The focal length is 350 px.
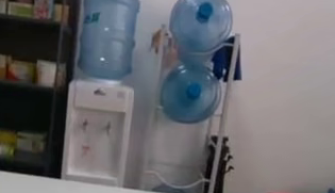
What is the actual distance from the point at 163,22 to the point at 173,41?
32.1cm

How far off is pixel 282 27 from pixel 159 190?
1.076m

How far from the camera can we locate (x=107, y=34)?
1595mm

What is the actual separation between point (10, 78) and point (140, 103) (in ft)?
2.307

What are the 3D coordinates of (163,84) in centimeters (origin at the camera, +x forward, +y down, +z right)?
(165.3, -5.2, -2.6)

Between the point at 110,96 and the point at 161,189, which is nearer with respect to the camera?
the point at 110,96

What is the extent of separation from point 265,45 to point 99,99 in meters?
0.967

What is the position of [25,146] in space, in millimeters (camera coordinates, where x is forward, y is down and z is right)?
(1782, 264, -754)

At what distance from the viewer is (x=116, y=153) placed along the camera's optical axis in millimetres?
1622

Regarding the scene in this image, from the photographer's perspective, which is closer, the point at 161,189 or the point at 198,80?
the point at 198,80

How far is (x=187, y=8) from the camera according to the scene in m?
1.525

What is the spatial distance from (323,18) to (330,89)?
37.5 centimetres

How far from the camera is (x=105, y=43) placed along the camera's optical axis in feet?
5.262

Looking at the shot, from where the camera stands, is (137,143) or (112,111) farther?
(137,143)

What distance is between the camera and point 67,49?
1.821 meters

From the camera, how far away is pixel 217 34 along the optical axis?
1.538 meters

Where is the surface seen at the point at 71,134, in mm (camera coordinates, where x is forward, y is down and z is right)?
(1570, 175, -441)

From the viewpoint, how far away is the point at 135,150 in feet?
6.499

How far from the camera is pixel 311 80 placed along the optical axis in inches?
80.01

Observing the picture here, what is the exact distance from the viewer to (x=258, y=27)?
1.965 meters

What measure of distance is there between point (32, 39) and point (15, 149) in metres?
0.597
